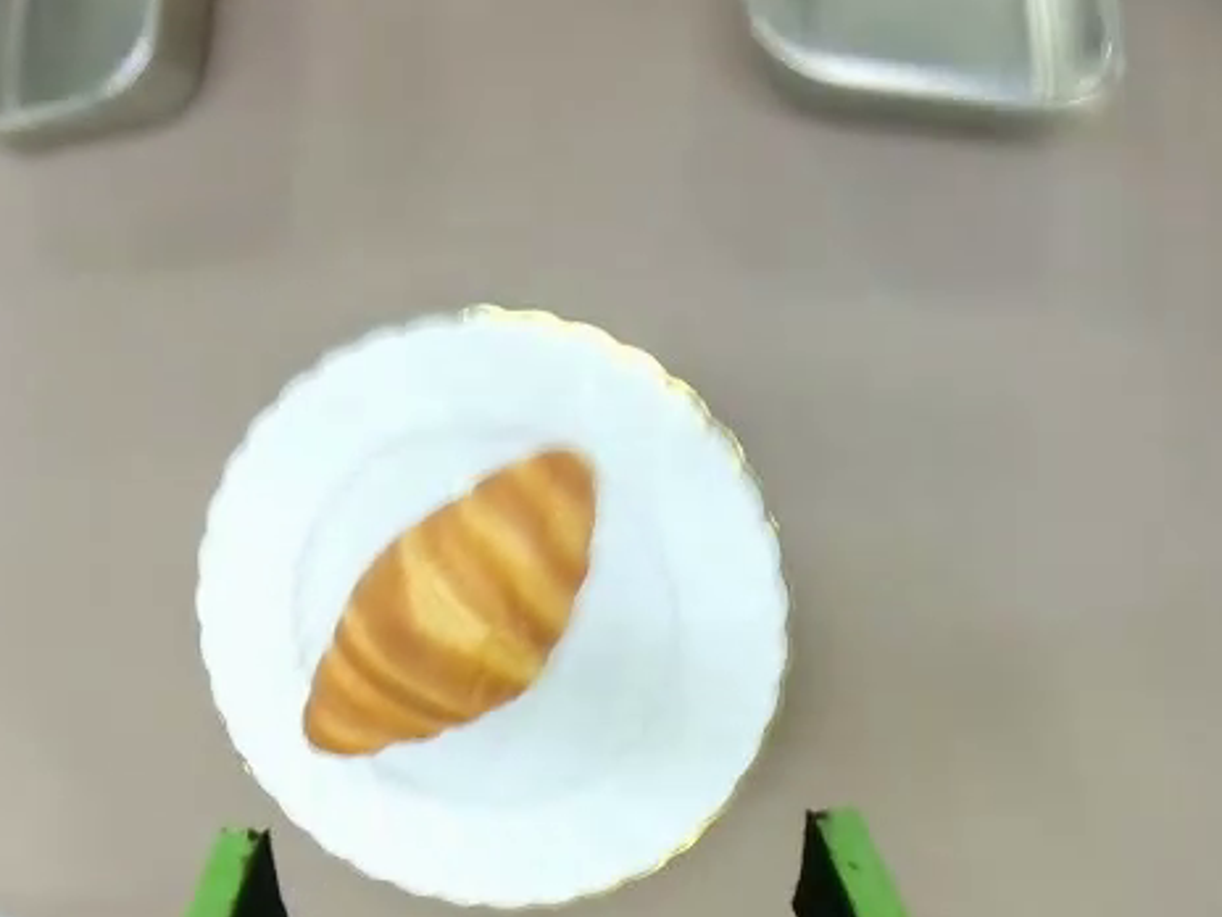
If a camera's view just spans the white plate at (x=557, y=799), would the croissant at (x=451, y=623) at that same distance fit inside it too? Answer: yes
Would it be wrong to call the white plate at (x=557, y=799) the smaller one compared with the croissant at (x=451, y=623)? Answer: yes
